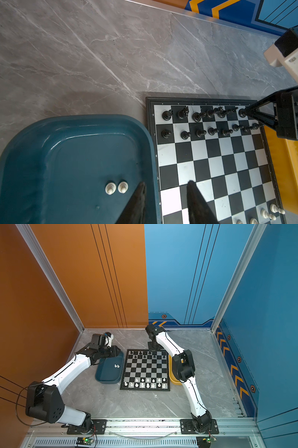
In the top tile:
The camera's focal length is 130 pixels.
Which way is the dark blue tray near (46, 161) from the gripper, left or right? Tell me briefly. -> The answer is left.
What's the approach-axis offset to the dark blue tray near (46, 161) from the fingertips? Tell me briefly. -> 0.082 m or so.
